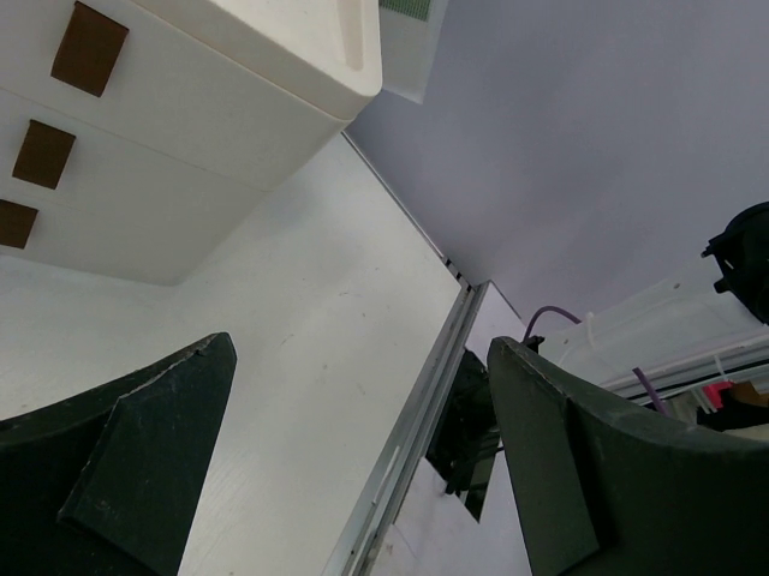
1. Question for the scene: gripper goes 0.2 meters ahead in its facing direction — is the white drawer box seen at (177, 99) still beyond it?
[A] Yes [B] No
[B]
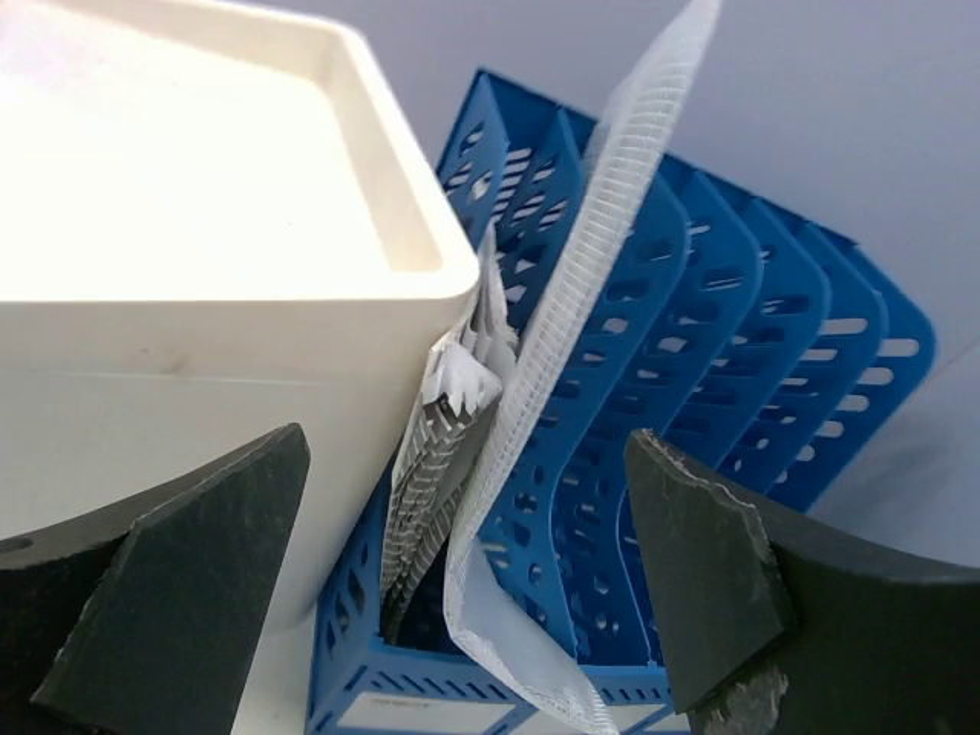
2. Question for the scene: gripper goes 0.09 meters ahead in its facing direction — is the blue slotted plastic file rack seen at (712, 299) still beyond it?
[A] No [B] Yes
[B]
